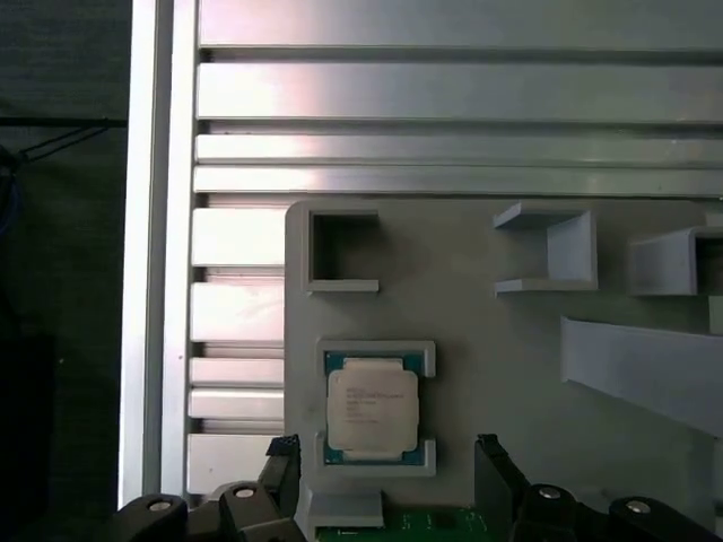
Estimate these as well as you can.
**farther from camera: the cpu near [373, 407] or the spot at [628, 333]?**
The cpu near [373, 407].

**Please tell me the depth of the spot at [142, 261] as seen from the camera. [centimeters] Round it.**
Approximately 24 centimeters.

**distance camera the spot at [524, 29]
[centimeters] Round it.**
Approximately 24 centimeters.

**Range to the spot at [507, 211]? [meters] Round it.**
Approximately 0.21 meters.

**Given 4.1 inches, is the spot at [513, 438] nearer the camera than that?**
No.

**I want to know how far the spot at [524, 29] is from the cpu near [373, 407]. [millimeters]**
Approximately 214 millimeters.

